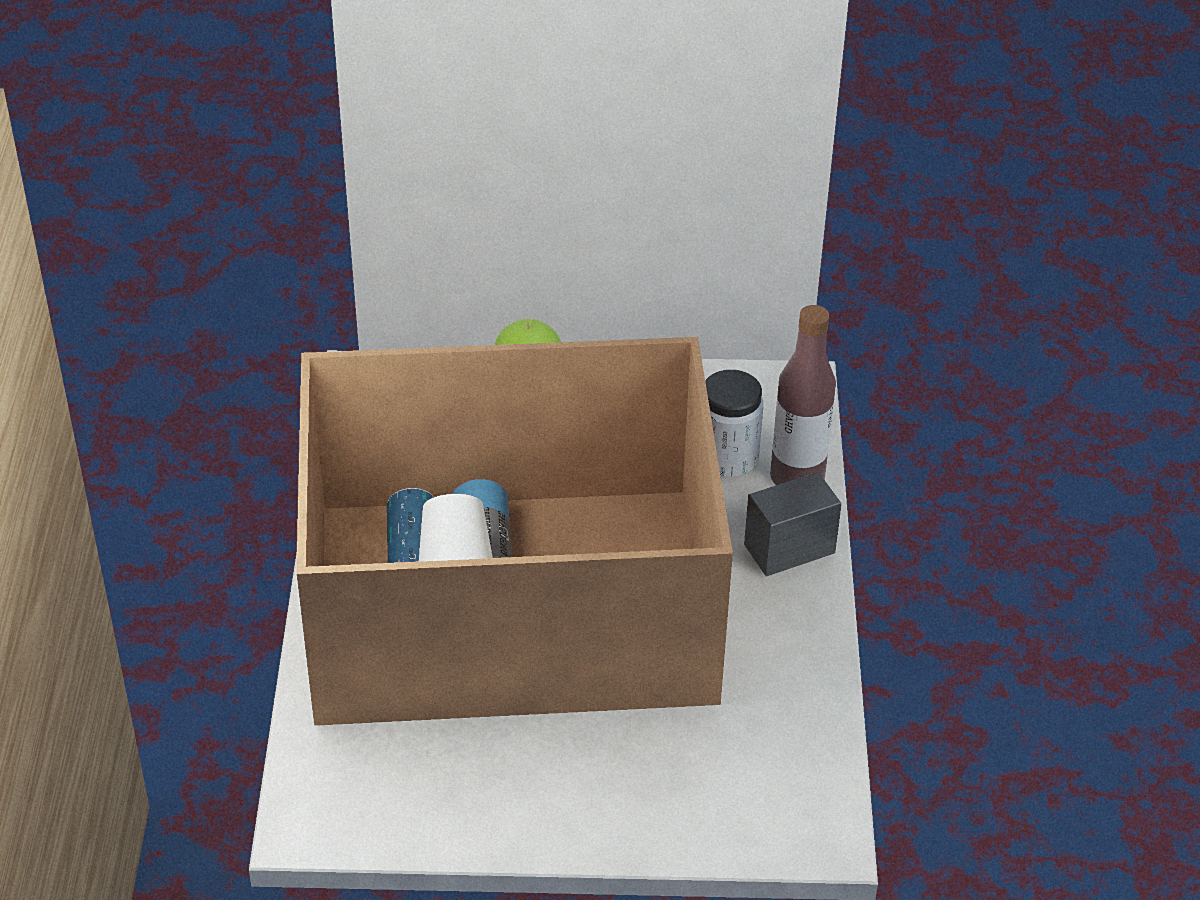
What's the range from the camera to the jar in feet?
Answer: 8
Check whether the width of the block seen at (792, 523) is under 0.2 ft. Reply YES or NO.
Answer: NO
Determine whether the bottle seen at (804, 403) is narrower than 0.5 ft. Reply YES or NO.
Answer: YES
